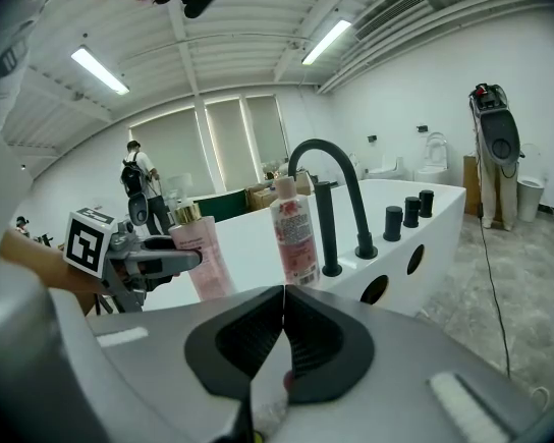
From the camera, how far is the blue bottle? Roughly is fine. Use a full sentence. I can't see the blue bottle here.
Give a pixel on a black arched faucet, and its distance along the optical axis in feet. (357, 200), 1 foot
